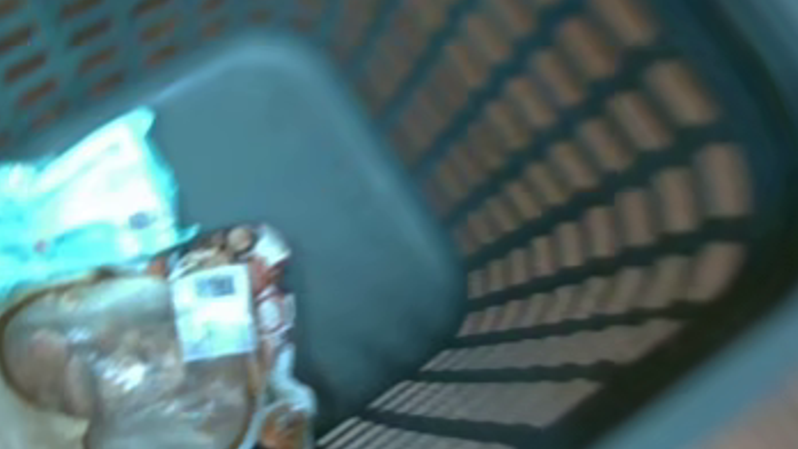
how wide would u say the barcode label at column 212, row 292 is -> roughly 39 mm
Could you estimate how far the grey basket at column 537, row 97 is from the camera? -> roughly 321 mm
Tell me the distance from the camera to the barcode label at column 212, row 292. -> roughly 405 mm
